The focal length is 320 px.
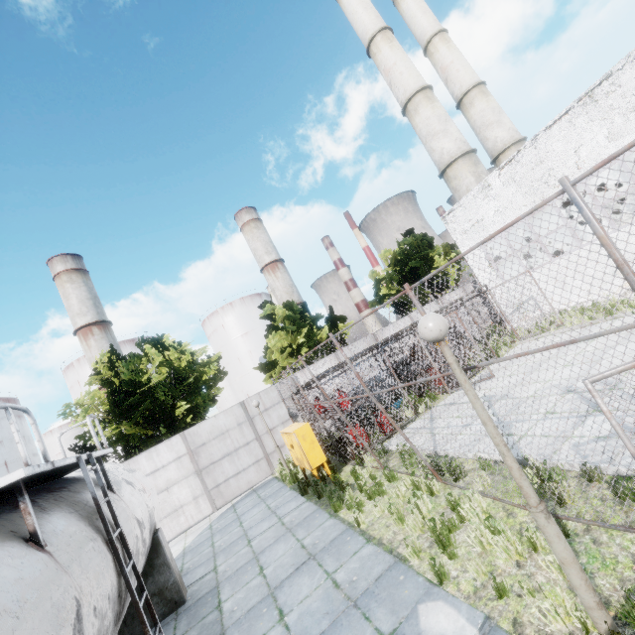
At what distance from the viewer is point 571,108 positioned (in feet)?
41.3

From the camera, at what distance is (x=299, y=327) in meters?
19.4

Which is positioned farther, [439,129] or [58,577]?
[439,129]

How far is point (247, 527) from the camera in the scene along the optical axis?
33.8ft

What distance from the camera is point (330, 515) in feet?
26.9

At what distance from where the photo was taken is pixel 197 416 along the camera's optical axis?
18.5m

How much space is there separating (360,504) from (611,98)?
16.3 meters

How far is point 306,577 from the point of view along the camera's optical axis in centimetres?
623

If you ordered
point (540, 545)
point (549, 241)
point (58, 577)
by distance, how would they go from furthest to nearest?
point (549, 241) > point (540, 545) > point (58, 577)

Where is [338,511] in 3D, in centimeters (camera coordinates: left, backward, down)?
(-55, -814, 497)

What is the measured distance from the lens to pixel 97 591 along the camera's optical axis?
12.6ft

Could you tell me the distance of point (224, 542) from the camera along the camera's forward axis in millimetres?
10055

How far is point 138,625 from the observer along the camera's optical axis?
23.6 ft

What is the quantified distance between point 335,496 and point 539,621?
550cm

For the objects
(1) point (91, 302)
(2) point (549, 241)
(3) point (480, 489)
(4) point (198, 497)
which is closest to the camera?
(3) point (480, 489)

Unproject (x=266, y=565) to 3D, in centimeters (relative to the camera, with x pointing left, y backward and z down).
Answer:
(120, -745, 581)

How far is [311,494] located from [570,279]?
48.8ft

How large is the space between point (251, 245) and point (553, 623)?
72000 mm

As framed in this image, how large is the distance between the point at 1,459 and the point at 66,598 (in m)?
109

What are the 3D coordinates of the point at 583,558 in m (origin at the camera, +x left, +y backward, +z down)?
(-3.24, -3.86, 2.92)

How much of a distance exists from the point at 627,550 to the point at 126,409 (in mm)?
17609

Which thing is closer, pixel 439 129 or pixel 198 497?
pixel 198 497
